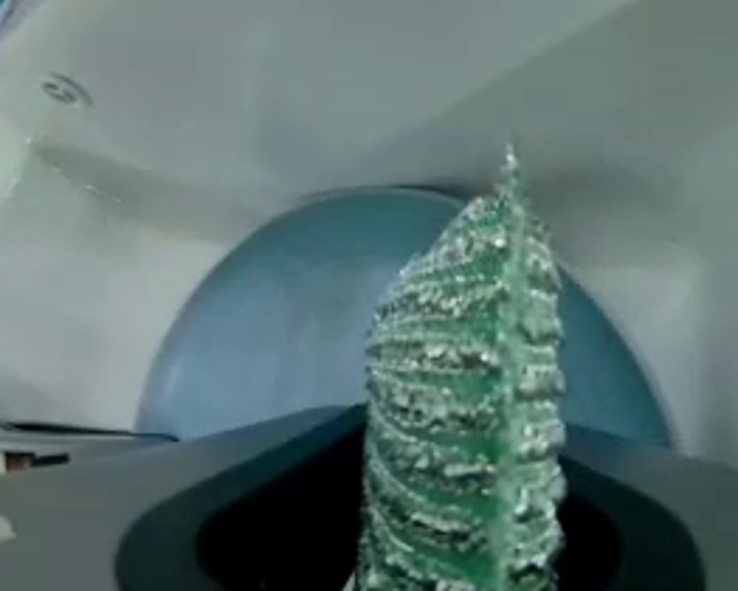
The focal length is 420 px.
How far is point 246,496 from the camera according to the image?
73mm

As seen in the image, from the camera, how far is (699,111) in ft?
0.25

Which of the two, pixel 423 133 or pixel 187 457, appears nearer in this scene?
pixel 187 457

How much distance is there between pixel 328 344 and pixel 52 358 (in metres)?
0.19

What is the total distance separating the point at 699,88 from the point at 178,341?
0.25 m

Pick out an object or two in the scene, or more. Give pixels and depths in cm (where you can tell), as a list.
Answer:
- scrubber [466, 465]
- plate [280, 316]: 22.0 cm

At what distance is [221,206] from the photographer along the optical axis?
0.754ft

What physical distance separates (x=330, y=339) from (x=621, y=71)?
16.4cm

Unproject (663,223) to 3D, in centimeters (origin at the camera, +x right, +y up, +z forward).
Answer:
(9.7, 2.0, 12.0)

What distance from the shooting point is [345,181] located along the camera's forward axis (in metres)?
0.17

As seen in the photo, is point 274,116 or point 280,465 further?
point 274,116

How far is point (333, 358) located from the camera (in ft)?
0.67

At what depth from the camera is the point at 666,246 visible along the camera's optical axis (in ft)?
0.41

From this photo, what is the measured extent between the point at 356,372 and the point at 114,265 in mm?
187

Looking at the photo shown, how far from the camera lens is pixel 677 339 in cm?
12.6

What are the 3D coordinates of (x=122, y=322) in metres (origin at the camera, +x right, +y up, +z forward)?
(-0.164, -0.022, 0.273)

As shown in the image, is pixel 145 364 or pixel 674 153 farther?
pixel 145 364

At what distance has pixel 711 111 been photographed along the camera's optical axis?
74 mm
